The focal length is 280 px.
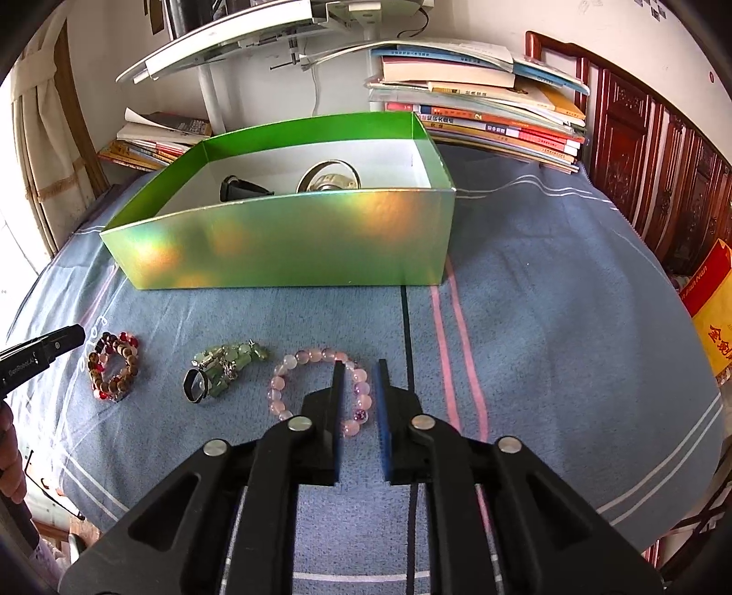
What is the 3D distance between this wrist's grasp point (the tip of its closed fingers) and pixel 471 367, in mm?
65

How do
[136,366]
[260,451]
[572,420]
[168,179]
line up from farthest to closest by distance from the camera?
1. [168,179]
2. [136,366]
3. [572,420]
4. [260,451]

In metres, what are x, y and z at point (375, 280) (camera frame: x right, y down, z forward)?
(0.009, -0.011, 0.189)

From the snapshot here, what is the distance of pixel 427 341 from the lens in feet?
0.539

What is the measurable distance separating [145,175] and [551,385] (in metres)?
0.767

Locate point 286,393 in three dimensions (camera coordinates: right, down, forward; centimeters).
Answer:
(-4.3, 5.4, 14.8)

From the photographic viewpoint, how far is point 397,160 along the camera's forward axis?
0.311m

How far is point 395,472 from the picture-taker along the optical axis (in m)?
0.064

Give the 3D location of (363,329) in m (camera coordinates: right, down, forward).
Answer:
(0.001, 0.020, 0.174)

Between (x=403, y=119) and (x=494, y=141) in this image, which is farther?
(x=494, y=141)

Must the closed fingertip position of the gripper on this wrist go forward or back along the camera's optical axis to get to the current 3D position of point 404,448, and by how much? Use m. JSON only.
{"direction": "back", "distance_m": 0.059}

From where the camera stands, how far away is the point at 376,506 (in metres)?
0.104

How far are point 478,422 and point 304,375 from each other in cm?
10.0

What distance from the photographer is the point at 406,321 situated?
17.4cm

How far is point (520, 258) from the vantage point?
0.665ft

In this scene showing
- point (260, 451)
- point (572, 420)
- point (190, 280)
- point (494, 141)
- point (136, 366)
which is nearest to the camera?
point (260, 451)

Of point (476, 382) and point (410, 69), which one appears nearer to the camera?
point (476, 382)

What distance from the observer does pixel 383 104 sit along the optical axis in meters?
0.447

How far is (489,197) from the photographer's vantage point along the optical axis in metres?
0.258

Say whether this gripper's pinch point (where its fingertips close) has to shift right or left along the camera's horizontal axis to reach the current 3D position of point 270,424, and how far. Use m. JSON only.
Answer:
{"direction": "left", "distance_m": 0.051}

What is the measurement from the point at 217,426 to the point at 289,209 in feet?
0.429

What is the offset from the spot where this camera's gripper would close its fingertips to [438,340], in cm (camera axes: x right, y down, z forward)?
(4.5, -1.0, 3.4)

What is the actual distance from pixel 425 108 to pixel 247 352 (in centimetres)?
34.5

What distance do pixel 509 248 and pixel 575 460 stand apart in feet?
0.559

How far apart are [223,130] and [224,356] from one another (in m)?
0.574

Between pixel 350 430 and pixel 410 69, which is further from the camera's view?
pixel 410 69

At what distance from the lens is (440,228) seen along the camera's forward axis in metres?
0.153
